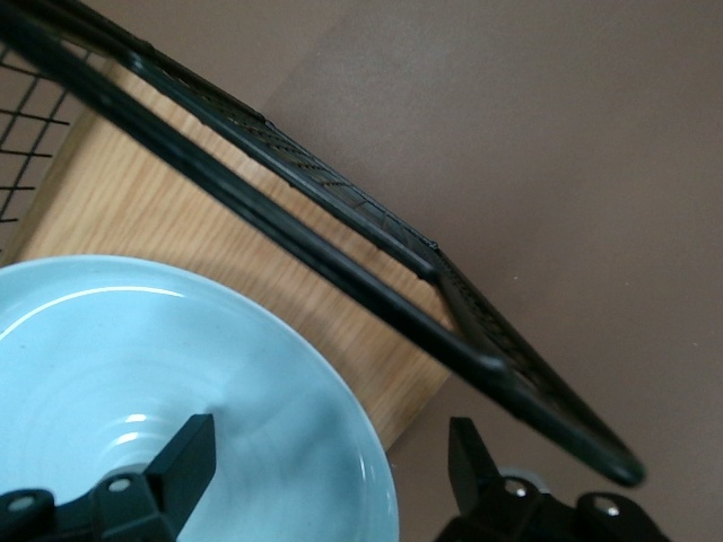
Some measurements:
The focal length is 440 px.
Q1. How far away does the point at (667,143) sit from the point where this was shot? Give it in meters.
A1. 0.28 m.

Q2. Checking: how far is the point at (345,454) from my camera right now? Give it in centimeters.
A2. 15 cm.

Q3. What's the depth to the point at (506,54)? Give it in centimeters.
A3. 28 cm.

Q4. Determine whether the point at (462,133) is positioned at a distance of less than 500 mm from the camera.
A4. Yes.

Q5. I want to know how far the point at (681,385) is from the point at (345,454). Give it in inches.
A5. 11 in.

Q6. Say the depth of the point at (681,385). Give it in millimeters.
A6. 315 mm.

